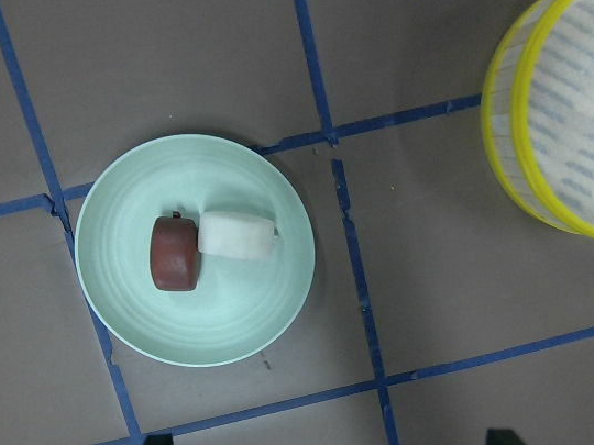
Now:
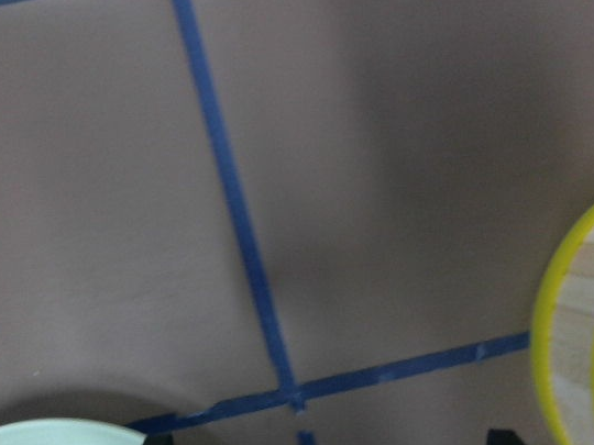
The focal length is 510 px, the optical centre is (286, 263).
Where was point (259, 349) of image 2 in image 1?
[309, 104]
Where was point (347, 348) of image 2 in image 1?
[365, 104]
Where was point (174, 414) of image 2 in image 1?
[257, 145]
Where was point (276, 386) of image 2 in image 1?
[320, 128]
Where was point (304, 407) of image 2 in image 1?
[337, 142]
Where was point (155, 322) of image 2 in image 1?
[243, 84]
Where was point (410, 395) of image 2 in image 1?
[404, 135]
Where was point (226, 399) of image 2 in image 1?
[288, 137]
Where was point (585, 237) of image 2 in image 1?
[518, 26]
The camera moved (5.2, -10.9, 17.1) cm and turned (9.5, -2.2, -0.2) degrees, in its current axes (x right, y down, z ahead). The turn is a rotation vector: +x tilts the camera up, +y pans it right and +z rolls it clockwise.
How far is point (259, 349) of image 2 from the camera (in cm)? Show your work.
In image 1: (309, 104)
Lens distortion: small
Without the rotation = (309, 104) rotated by (-9.5, 2.2, 0.2) degrees = (328, 193)
Disparity in y = 193 - 349 = -156 px
Pixels from centre = 193 - 263 = -70 px
Depth = (focal length · move down - pixels from centre · move ahead) / disparity = (510 · (-10.9) - (-70) · 17.1) / (-156) = (-5559 - (-1197)) / (-156) = -4362 / (-156) = 28.0 cm
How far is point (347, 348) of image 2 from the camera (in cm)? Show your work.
In image 1: (365, 104)
Lens distortion: small
Without the rotation = (365, 104) rotated by (-9.5, 2.2, 0.2) degrees = (382, 193)
Disparity in y = 193 - 348 = -155 px
Pixels from centre = 193 - 263 = -70 px
Depth = (focal length · move down - pixels from centre · move ahead) / disparity = (510 · (-10.9) - (-70) · 17.1) / (-155) = (-5559 - (-1197)) / (-155) = -4362 / (-155) = 28.1 cm
